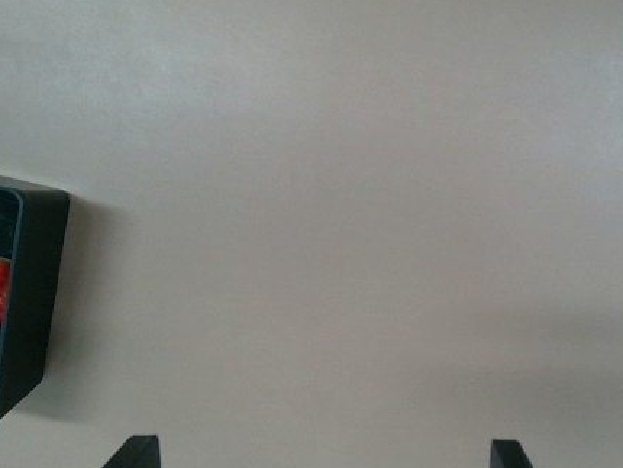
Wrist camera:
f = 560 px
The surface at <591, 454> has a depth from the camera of 0.606 metres.
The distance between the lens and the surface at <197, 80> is 0.595 metres.
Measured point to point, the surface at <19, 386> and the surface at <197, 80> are 0.361 metres apart.
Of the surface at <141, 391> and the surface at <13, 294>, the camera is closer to the surface at <13, 294>.
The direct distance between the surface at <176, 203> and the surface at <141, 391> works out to 0.218 metres.
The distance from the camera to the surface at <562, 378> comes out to 0.597 metres.
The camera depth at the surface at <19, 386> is 0.594 metres.
